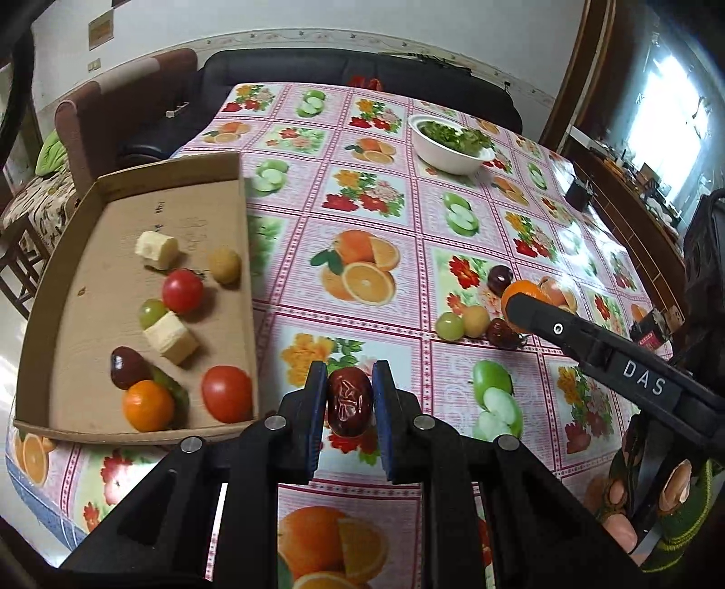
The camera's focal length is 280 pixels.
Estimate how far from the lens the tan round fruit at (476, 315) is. I'd say 20.9cm.
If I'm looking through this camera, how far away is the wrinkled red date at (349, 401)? Maybe 10.7cm.
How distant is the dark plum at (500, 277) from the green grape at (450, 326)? That's roughly 8.9cm.
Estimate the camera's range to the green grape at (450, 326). Approximately 20.7cm.
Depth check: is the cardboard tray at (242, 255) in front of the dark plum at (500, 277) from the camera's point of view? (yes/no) yes
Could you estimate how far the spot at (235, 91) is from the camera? Approximately 41.4cm.
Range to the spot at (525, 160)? It's 48.2cm away.
